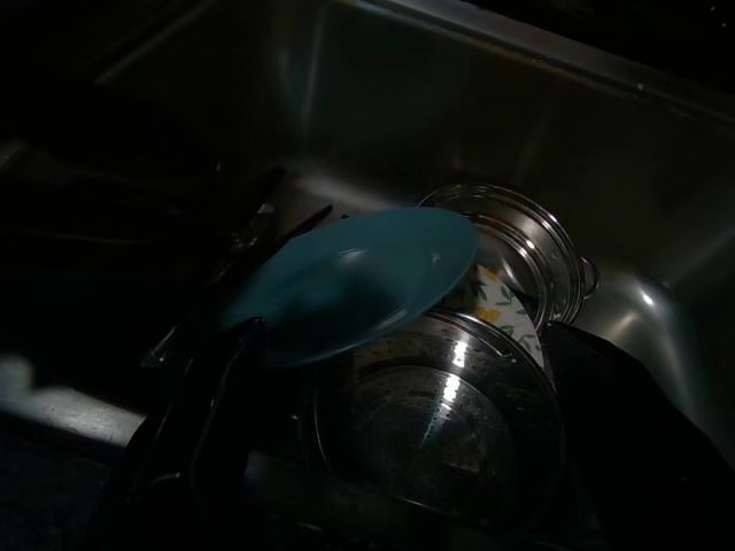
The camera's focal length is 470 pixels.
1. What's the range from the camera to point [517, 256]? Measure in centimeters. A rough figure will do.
~45cm
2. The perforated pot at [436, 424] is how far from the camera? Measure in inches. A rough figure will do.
~13in
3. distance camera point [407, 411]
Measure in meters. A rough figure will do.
~0.32m
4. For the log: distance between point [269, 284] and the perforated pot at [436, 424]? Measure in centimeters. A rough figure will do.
~17cm
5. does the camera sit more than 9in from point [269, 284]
yep
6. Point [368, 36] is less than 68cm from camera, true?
yep
